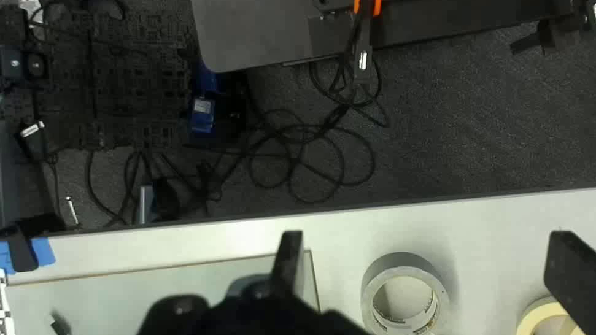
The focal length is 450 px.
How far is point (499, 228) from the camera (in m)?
0.553
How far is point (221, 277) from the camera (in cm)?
59.0
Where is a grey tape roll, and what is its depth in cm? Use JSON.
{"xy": [403, 333], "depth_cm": 54.5}
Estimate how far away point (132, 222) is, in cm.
143.9
